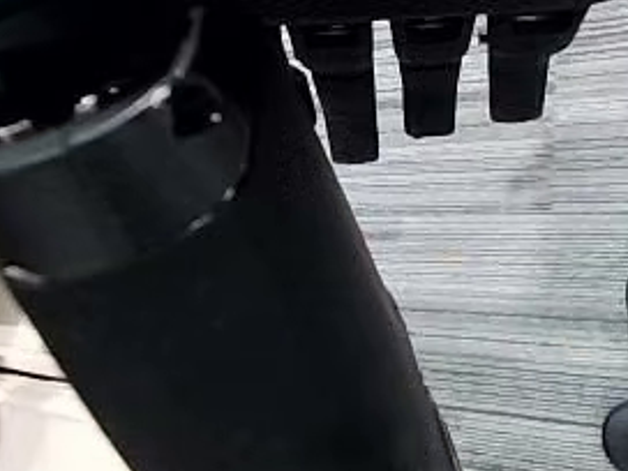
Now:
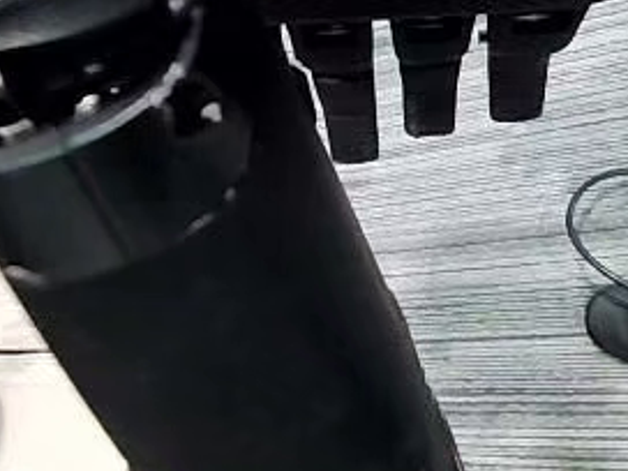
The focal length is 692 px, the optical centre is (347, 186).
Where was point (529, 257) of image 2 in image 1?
[552, 338]
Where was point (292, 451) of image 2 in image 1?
on the gripper
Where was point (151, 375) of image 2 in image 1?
on the gripper
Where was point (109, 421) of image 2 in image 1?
on the gripper
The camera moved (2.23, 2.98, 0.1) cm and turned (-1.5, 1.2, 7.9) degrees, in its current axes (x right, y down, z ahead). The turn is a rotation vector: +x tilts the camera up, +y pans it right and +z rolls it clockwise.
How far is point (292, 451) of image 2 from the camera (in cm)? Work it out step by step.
In image 1: it moves with the camera, so can't triangulate
Depth by eye ≈ 7.9 cm
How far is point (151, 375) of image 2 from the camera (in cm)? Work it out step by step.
In image 1: it moves with the camera, so can't triangulate
Depth by eye ≈ 7.4 cm
